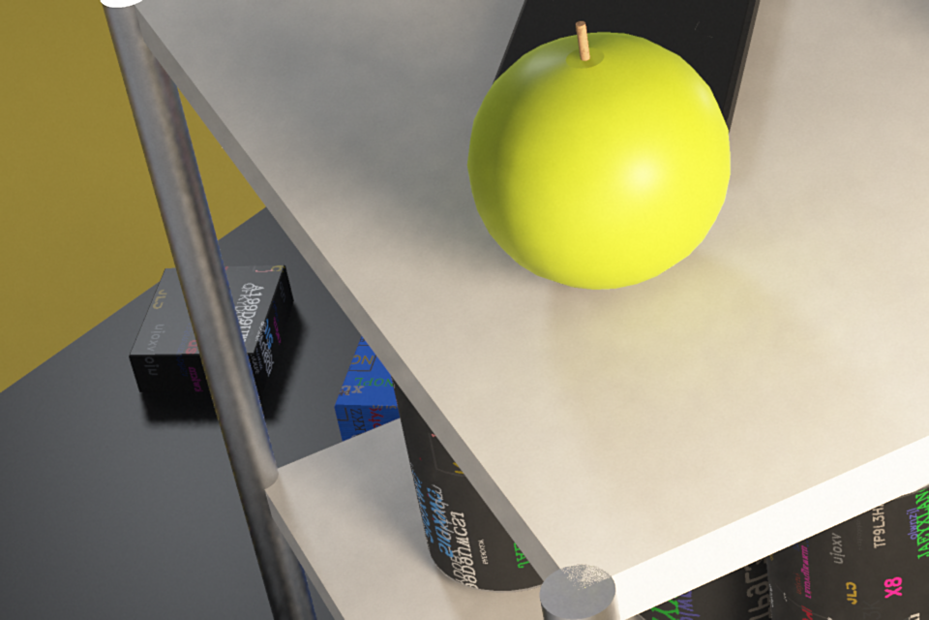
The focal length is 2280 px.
depth at the point at [671, 304] (m):
0.601
depth of the box located at [172, 338] (m):
1.351
foreground pick, the point at [182, 308] vs the point at [734, 94]:
point at [734, 94]
the point at [421, 214] distance to camera (m):
0.651
the point at [142, 570] camera depth (m):
1.238
the point at [142, 570] ↔ the box located at [172, 338] distance (m):
0.168
camera depth of the point at [485, 288] (m):
0.619
the point at [518, 34] range from camera (m):
0.706
